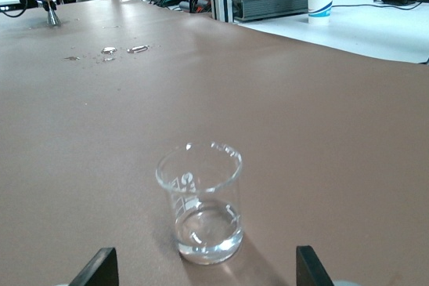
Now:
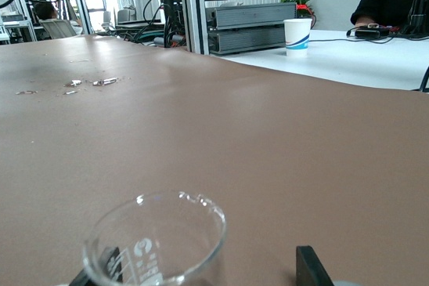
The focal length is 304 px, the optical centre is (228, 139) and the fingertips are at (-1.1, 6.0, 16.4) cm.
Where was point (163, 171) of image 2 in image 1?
[194, 130]
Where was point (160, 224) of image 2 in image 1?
[198, 164]
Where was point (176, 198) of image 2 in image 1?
[209, 147]
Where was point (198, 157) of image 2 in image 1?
[223, 119]
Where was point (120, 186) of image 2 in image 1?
[159, 143]
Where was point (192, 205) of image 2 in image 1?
[219, 152]
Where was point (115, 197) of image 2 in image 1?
[157, 150]
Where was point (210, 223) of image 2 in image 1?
[232, 164]
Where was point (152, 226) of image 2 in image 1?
[192, 165]
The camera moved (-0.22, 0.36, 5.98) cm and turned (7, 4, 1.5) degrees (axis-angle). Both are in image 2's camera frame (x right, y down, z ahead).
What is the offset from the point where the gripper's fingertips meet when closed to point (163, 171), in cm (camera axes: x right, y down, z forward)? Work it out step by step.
In image 1: (194, 130)
Lens distortion: small
Corrected for the turn = (194, 130) rotated by (-7, -4, -1.5) degrees = (172, 169)
Disparity in x = 172 - 163 = 9 px, too small to triangulate
Depth ~ 25.8 cm
Right of the camera = (x - centre x) * depth / focal length = (163 - 228) * 25.8 / 304 = -5.5 cm
Down from the camera = (y - centre y) * depth / focal length = (171 - 139) * 25.8 / 304 = 2.7 cm
From the fingertips = (right, down, depth) - fingertips = (-5.5, 2.7, 25.8) - (-1.1, 6.0, 16.4) = (-4.4, -3.3, 9.4) cm
Between the fingers? no
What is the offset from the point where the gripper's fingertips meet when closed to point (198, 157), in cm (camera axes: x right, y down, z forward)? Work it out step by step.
In image 1: (223, 119)
Lens distortion: small
Corrected for the turn = (223, 119) rotated by (-7, -4, -1.5) degrees = (202, 157)
Disparity in x = 202 - 198 = 4 px, too small to triangulate
Depth ~ 27.6 cm
Right of the camera = (x - centre x) * depth / focal length = (198 - 228) * 27.6 / 304 = -2.7 cm
Down from the camera = (y - centre y) * depth / focal length = (157 - 139) * 27.6 / 304 = 1.6 cm
From the fingertips = (right, down, depth) - fingertips = (-2.7, 1.6, 27.6) - (-1.1, 6.0, 16.4) = (-1.6, -4.4, 11.2) cm
Between the fingers? no
